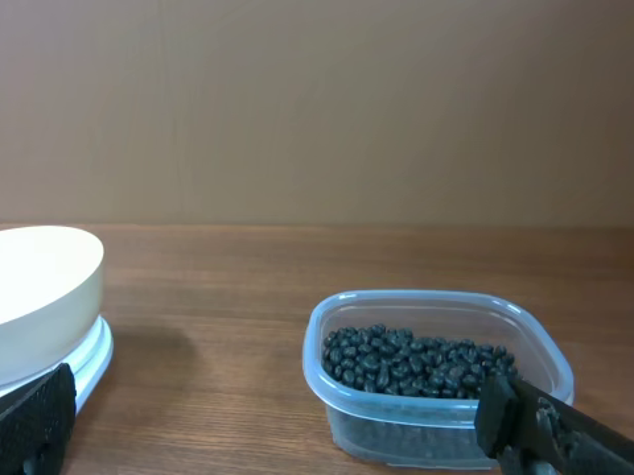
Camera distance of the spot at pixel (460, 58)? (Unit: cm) 54 centimeters
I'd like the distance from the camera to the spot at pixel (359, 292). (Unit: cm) 34 centimeters
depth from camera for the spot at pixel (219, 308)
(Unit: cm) 44 centimeters
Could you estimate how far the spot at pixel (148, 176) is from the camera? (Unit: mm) 617 millimeters
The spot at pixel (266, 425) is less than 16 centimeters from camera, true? no
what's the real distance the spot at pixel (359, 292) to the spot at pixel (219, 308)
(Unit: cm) 17 centimeters
